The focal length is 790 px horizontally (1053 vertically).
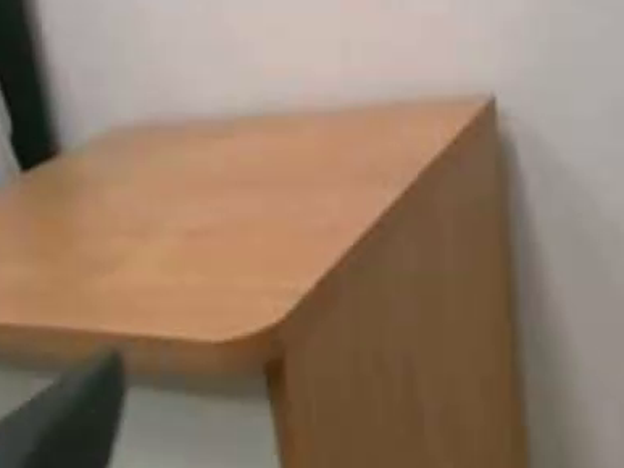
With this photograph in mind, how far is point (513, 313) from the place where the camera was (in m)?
0.63

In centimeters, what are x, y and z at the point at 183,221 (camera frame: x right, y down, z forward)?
(-8.0, -0.6, 49.8)

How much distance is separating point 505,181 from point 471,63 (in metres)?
0.07

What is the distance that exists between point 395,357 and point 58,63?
0.51 metres

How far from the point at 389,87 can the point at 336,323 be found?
0.936 ft

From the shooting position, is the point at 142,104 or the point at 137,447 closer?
the point at 137,447

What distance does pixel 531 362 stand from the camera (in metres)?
0.65

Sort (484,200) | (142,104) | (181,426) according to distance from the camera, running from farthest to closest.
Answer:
1. (142,104)
2. (484,200)
3. (181,426)

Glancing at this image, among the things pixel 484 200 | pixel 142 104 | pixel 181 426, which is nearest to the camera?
pixel 181 426

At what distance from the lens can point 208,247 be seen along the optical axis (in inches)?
17.85

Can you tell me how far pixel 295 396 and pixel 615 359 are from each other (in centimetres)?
34.3

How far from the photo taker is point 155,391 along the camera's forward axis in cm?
39.7

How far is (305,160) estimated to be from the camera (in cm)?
56.2

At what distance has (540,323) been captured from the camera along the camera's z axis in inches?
24.90

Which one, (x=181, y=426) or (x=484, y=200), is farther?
(x=484, y=200)

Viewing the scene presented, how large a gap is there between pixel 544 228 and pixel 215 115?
31.5cm

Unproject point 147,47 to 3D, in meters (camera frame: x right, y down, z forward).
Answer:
(-0.156, -0.133, 0.764)

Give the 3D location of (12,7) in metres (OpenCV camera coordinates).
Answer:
(-0.291, -0.165, 0.783)

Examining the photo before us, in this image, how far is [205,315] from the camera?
370 mm

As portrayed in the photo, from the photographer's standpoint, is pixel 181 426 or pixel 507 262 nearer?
pixel 181 426

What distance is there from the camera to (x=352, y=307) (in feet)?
1.34

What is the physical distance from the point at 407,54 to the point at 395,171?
0.15m

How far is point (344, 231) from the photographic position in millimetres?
430
